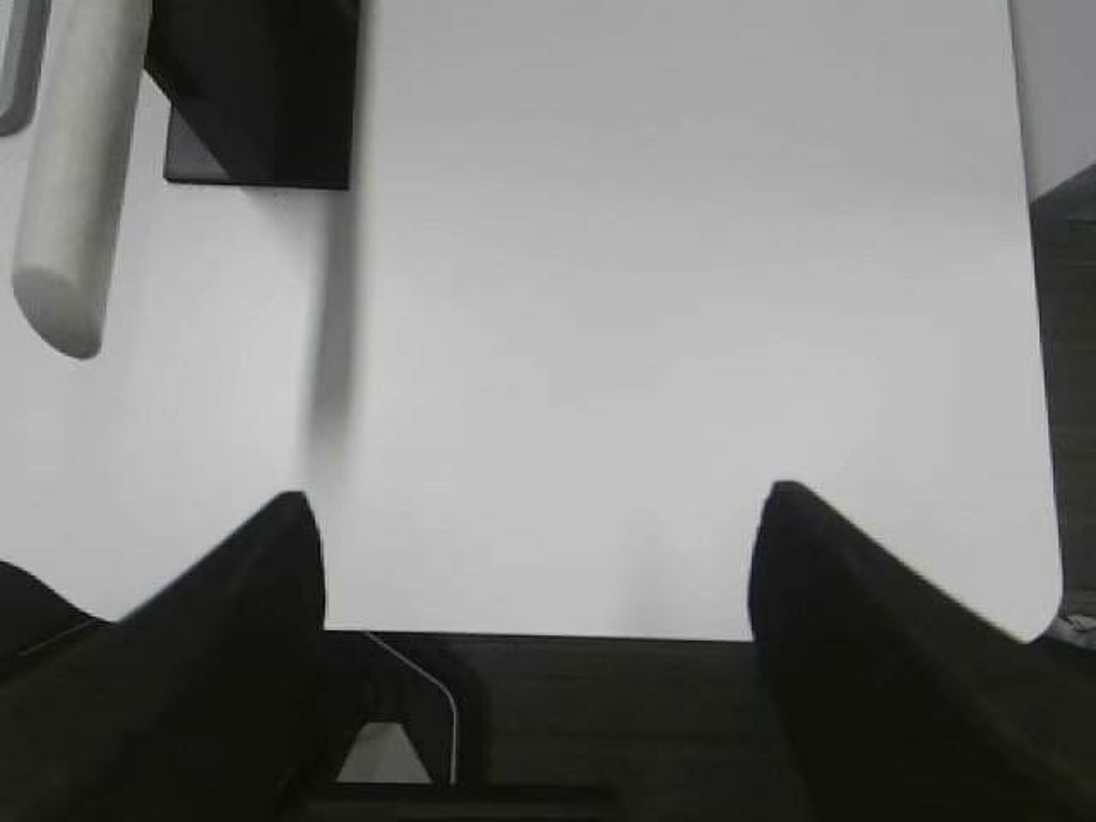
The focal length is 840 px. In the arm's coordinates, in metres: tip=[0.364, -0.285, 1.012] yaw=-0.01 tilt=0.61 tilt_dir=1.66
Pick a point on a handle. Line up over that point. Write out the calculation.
Handle: pixel (65, 240)
Spot straight below the gripper: (572, 540)
Error right in the picture: about -0.123 m
Error up in the picture: about 0.077 m
Picture right, in the arm's axes = (cos(yaw), sin(yaw)) = (cos(-0.01), sin(-0.01)) = (1.000, -0.010)
Picture up, in the arm's axes = (-sin(yaw), cos(yaw)) = (0.010, 1.000)
Move = error right * picture right + error up * picture up = -0.123 * (1.000, -0.010) + 0.077 * (0.010, 1.000) = (-0.122, 0.078) m
Target = tip + move = (0.364, -0.285) + (-0.122, 0.078) = (0.242, -0.207) m
Distance to move = sqrt((-0.122)^2 + 0.078^2) = 0.145 m
Lined up before moving (within 0.02 m)? 0.145 >= 0.02, so no
